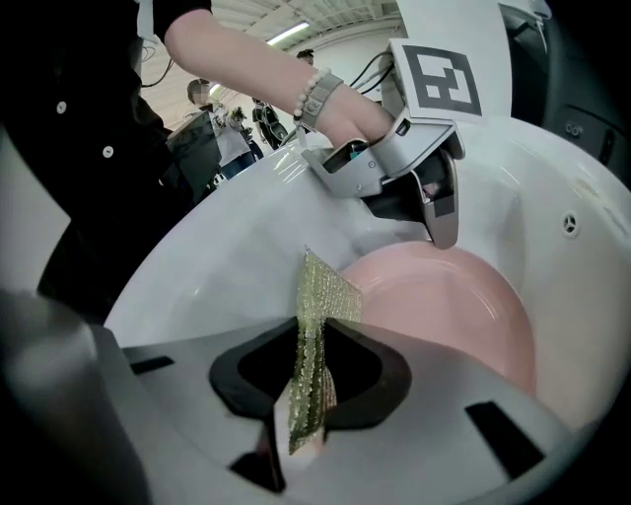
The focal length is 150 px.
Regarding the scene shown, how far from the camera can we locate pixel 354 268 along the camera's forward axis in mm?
152

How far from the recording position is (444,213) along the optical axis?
0.106 meters

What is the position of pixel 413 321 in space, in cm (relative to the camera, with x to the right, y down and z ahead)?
(10.4, 7.9, 13.3)

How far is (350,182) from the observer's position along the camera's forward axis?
0.118m

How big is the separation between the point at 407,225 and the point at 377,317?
146 millimetres

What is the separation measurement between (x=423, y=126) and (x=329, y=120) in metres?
0.073

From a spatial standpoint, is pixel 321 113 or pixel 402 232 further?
pixel 402 232

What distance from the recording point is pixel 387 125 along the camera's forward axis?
0.295ft

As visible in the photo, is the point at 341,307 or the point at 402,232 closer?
the point at 341,307

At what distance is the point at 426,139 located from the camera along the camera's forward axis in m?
0.068

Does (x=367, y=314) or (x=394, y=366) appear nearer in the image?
(x=394, y=366)

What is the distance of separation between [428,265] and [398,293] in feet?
0.164

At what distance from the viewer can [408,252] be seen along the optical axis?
0.152 metres

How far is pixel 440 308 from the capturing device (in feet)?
0.438

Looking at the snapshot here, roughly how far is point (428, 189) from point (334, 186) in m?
0.082

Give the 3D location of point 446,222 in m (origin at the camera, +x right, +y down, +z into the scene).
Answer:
(0.122, -0.023, 0.112)

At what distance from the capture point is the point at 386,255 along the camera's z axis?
154mm

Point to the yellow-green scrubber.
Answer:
(314,334)
